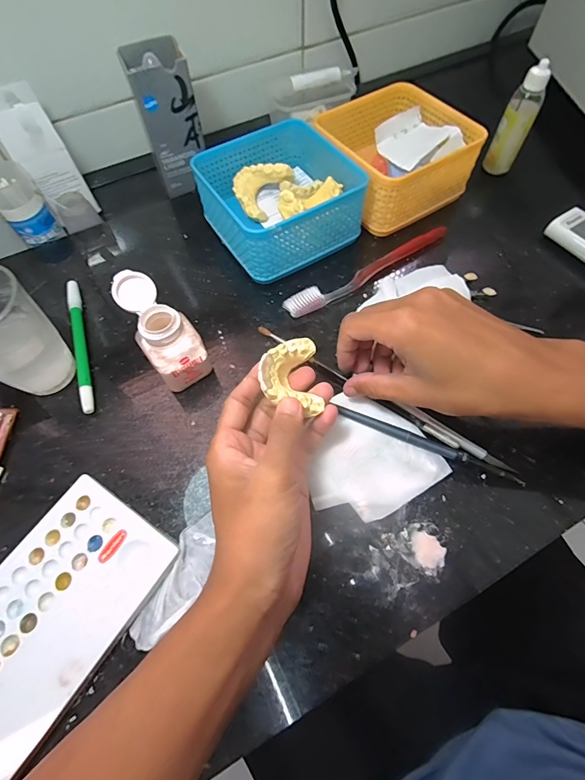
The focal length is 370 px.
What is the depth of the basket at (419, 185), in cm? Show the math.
Edge pixels: (366, 192), (487, 131)
Physical size across the line of sight ≈ 14.6 cm
Size in pixels = √((487 − 366)² + (192 − 131)²) = 136 px
Distance from the camera = focal length × physical size ÷ size in pixels = 370 × 14.6 ÷ 136 = 39.7 cm
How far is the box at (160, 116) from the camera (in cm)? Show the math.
Edge pixels: (142, 40), (194, 190)
Physical size across the line of sight ≈ 16.8 cm
Size in pixels = √((194 − 142)² + (190 − 40)²) = 159 px
Distance from the camera = focal length × physical size ÷ size in pixels = 370 × 16.8 ÷ 159 = 39.1 cm
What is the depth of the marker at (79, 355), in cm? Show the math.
Edge pixels: (71, 280), (89, 415)
Physical size across the line of sight ≈ 12.1 cm
Size in pixels = √((89 − 71)² + (415 − 280)²) = 136 px
Distance from the camera = focal length × physical size ÷ size in pixels = 370 × 12.1 ÷ 136 = 32.9 cm
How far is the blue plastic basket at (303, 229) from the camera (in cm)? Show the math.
Edge pixels: (214, 232), (360, 166)
Physical size across the line of sight ≈ 16.1 cm
Size in pixels = √((360 − 214)² + (232 − 166)²) = 160 px
Distance from the camera = focal length × physical size ÷ size in pixels = 370 × 16.1 ÷ 160 = 37.2 cm
